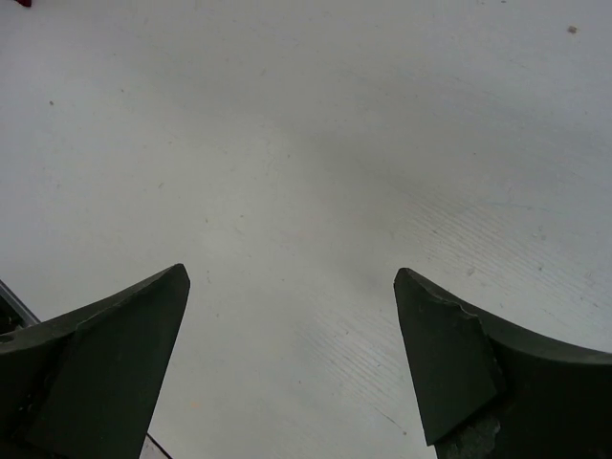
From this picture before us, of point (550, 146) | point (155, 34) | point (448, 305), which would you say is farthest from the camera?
point (155, 34)

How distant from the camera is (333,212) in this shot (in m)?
0.320

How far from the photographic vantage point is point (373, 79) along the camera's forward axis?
0.322 m

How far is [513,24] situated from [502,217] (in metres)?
0.154

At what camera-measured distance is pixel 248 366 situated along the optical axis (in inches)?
12.94

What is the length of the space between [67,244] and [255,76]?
0.275 meters

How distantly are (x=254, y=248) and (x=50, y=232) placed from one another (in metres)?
0.258

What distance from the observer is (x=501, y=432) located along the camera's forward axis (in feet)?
0.232

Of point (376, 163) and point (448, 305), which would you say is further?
point (376, 163)

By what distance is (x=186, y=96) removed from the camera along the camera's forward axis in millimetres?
382

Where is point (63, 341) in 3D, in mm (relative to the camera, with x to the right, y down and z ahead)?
(-50, 22, 76)

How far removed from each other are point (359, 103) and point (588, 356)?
0.289m

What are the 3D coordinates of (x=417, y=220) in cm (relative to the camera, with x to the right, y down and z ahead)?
(8.8, -1.2, 29.8)

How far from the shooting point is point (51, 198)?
426 mm

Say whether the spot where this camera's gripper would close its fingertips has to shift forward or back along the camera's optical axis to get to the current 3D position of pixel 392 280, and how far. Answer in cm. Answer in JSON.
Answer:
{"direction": "forward", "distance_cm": 14.9}

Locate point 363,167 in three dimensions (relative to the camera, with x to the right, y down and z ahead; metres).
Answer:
(0.048, -0.057, 0.316)

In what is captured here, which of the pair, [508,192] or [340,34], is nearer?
[508,192]

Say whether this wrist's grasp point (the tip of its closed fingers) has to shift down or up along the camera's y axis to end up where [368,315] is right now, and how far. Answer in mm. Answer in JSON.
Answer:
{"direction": "down", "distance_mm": 48}

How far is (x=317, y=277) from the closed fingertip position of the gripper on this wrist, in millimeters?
170

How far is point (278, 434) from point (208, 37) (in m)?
0.385

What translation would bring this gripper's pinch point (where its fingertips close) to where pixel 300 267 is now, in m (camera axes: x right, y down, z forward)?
(0.001, 0.011, 0.175)

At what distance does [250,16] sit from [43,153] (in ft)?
0.954

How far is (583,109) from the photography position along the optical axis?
10.60 inches

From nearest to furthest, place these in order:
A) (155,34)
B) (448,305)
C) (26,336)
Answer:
1. (26,336)
2. (448,305)
3. (155,34)

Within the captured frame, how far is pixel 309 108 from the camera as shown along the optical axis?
33.7 cm

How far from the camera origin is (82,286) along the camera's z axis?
0.398 metres

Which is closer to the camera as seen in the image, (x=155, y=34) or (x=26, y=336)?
(x=26, y=336)
